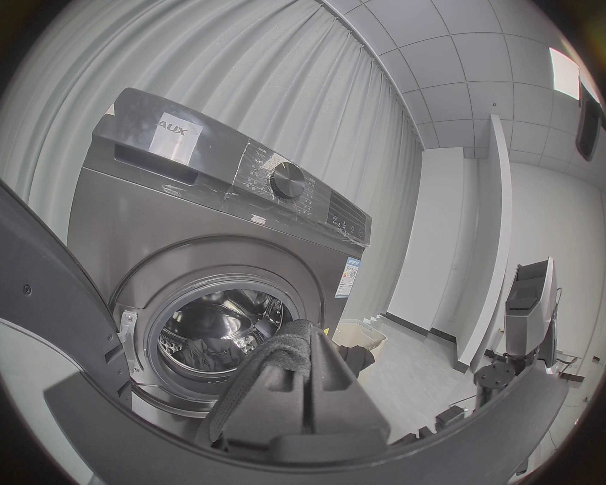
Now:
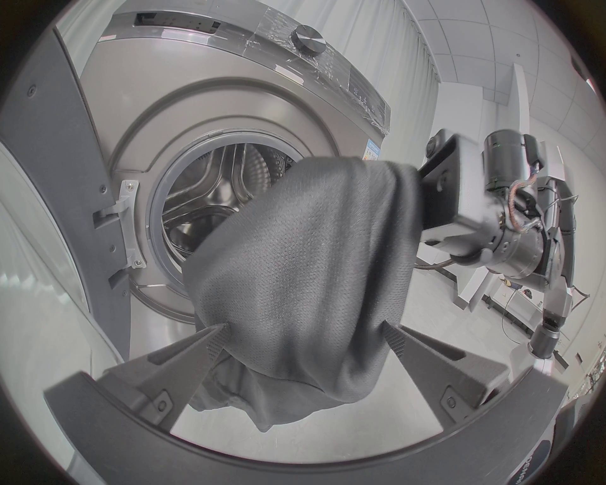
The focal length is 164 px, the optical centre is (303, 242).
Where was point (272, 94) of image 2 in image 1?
[253, 242]
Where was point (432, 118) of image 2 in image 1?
[418, 185]
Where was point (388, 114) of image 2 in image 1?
[368, 227]
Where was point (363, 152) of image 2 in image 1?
[343, 270]
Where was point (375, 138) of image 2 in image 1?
[355, 253]
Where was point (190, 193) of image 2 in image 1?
hidden
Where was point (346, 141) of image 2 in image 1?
[325, 267]
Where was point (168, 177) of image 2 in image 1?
[163, 317]
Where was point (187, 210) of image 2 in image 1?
hidden
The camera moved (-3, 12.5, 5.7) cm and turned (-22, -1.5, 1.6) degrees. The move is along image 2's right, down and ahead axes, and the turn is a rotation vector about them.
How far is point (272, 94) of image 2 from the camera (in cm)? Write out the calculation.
In image 1: (253, 242)
Lens distortion: too large to triangulate
Depth by eye ≈ 18.9 cm
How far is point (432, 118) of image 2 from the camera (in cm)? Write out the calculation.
In image 1: (418, 185)
Lens distortion: too large to triangulate
Depth by eye ≈ 164.1 cm
